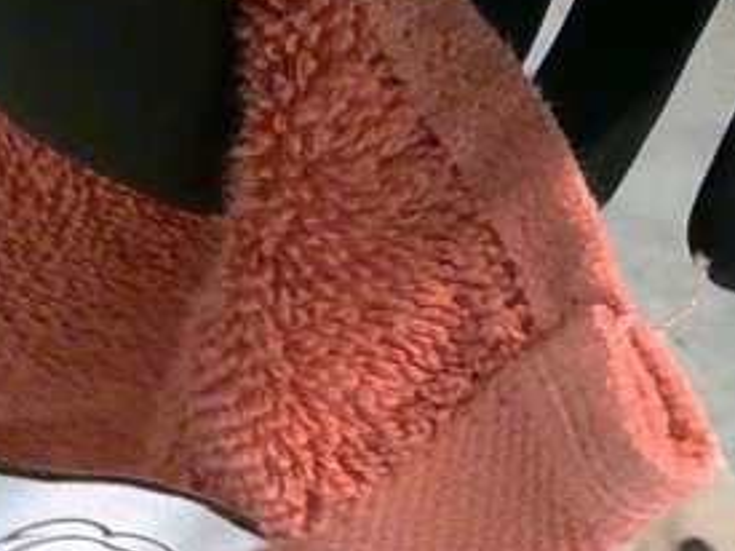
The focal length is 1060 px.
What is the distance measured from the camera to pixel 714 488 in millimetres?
363

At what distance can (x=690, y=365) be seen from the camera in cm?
61.0

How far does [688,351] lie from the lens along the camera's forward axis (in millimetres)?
609

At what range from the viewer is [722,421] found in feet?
2.007
